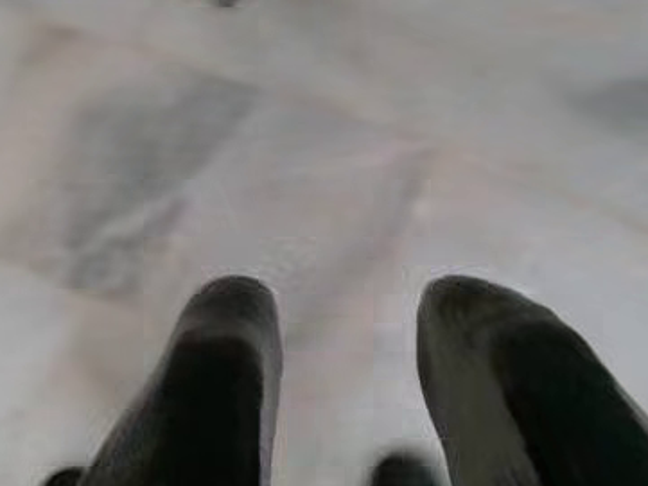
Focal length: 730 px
The direct distance between the surface at column 392, row 36 and the surface at column 297, row 474 works out to 17 in.
From the lens, the surface at column 69, row 286 is about 27 in away.
Looking through the camera, the surface at column 119, row 182 is about 28 in away.
The surface at column 297, row 474 appears at a camera distance of 25 in.
Between the surface at column 392, row 36 and the surface at column 325, row 465, the more distant from the lens is the surface at column 392, row 36.
